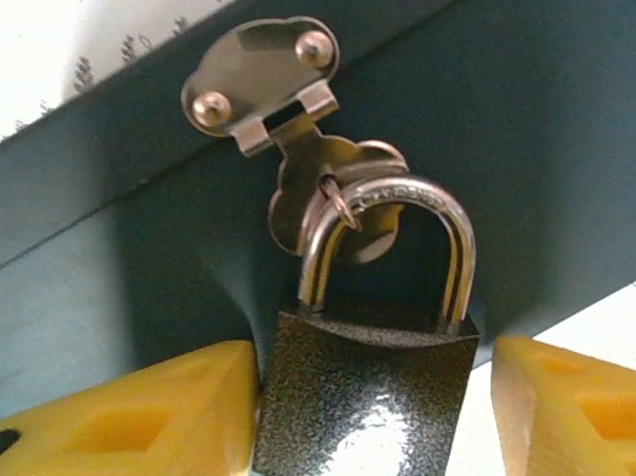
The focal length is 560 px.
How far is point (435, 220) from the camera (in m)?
0.087
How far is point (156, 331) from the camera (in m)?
0.089
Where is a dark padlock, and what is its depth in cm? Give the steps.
Position in the image: (367, 379)
Endpoints: (278, 315), (474, 353)
Apparent size = √((474 − 278)² + (353 − 315)²) = 200 px
Physical size ≈ 2.9 cm
Depth = focal length × physical size / apparent size = 560 × 2.9 / 200 = 8.1 cm
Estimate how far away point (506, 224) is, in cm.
9.2
